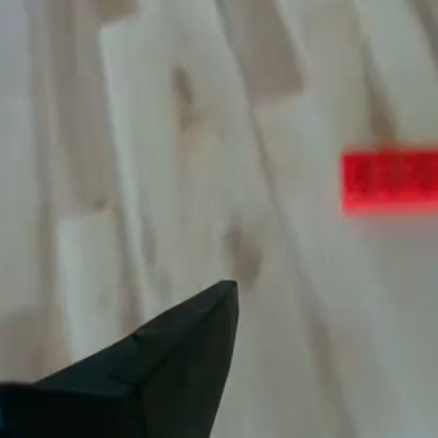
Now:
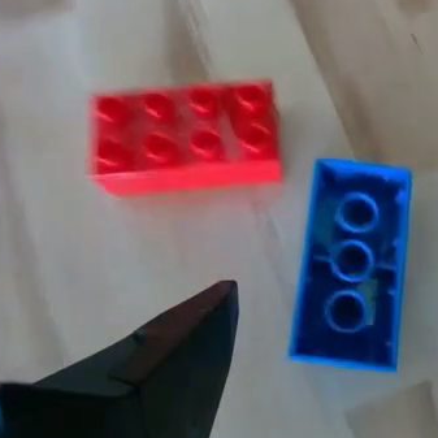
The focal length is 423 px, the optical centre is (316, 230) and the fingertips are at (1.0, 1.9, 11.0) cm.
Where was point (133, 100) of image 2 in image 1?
[365, 159]
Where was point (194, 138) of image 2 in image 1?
[404, 184]
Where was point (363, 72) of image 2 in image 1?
out of view
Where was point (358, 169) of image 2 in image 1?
out of view
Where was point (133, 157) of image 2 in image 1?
[367, 193]
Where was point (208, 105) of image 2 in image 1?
[411, 165]
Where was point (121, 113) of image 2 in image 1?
[358, 166]
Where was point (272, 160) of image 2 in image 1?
out of view
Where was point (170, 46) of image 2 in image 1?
[371, 115]
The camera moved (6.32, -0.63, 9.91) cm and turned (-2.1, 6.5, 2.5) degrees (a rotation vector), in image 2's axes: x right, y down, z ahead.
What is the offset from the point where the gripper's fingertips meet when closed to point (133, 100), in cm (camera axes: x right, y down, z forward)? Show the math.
Same point in image 1: (365, 159)
Lens distortion: small
Without the rotation = (365, 159) rotated by (2.1, -6.5, -2.5) degrees = (313, 142)
Parallax in x = 313 - 133 = 180 px
Pixels from centre = 313 - 316 = -3 px
Depth = (focal length * move right - pixels from centre * move ahead) / parallax = (423 * 6.32 - (-3) * 9.91) / 180 = (2673.36 - (-29.73)) / 180 = 2703.09 / 180 = 15.0 cm
Right of the camera = (x - centre x) * depth / focal length = (133 - 316) * 15.0 / 423 = -6.5 cm
Down from the camera = (y - centre y) * depth / focal length = (100 - 230) * 15.0 / 423 = -4.6 cm
From the fingertips = (right, down, depth) - fingertips = (-6.5, -4.6, 15.0) - (1.0, 1.9, 11.0) = (-7.5, -6.5, 4.0) cm
Between the fingers? no
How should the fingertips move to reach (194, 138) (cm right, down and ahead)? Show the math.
Same point in image 1: (404, 184)
Lens distortion: small
Without the rotation = (404, 184) rotated by (2.1, -6.5, -2.5) degrees = (353, 166)
Parallax in x = 353 - 194 = 159 px
Pixels from centre = 353 - 316 = 37 px
Depth = (focal length * move right - pixels from centre * move ahead) / parallax = (423 * 6.32 - 37 * 9.91) / 159 = (2673.36 - 366.67) / 159 = 2306.69 / 159 = 14.5 cm
Right of the camera = (x - centre x) * depth / focal length = (194 - 316) * 14.5 / 423 = -4.2 cm
Down from the camera = (y - centre y) * depth / focal length = (138 - 230) * 14.5 / 423 = -3.2 cm
From the fingertips = (right, down, depth) - fingertips = (-4.2, -3.2, 14.5) - (1.0, 1.9, 11.0) = (-5.2, -5.1, 3.5) cm
Between the fingers? no
